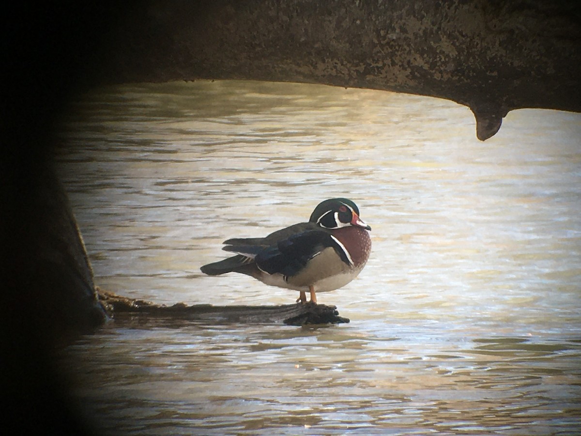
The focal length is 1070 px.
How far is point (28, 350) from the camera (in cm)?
217.4
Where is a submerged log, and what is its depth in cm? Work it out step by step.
Location: (220, 312)
Edges: (101, 303), (347, 319)
Size in the image = √((347 - 101)² + (319 - 303)²) = 247 px
True size ≈ 55.3 cm
Distance from the camera = focal length · true size / size in the image = 1070 · 55.3 / 247 = 239.6 cm
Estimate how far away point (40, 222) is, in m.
2.292
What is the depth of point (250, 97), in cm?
265.6
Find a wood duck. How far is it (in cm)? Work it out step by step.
Location: (304, 252)
Edges: (202, 271), (369, 238)
Size in the image = √((369 - 202)² + (271 - 238)²) = 170 px
True size ≈ 37.6 cm
Distance from the camera = focal length · true size / size in the image = 1070 · 37.6 / 170 = 236.7 cm
